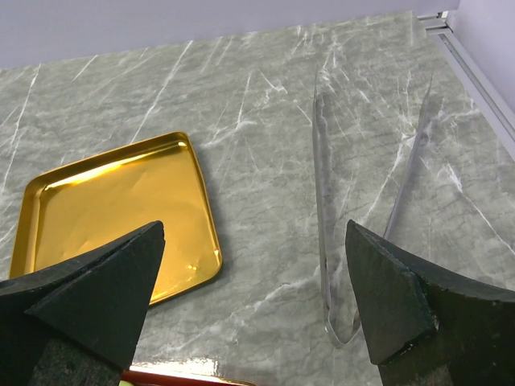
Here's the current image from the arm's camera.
<question>Figure out the distance from the fingertips to the gold tin at (90, 201).
A: 41.7 cm
B: 23.4 cm
C: 74.3 cm
D: 132.3 cm</question>
<answer>B</answer>
